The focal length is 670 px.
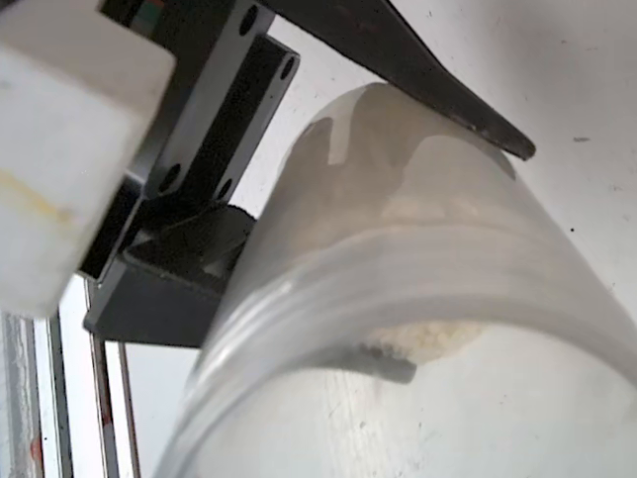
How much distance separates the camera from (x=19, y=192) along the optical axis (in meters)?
0.086

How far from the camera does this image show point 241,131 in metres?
0.186

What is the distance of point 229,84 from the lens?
0.552 ft

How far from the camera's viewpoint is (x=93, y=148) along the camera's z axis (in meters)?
0.085

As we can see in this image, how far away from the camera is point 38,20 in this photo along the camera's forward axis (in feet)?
0.290

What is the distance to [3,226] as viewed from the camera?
8.7 centimetres

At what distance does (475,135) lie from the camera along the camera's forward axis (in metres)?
0.161

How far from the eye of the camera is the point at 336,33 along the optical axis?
151mm
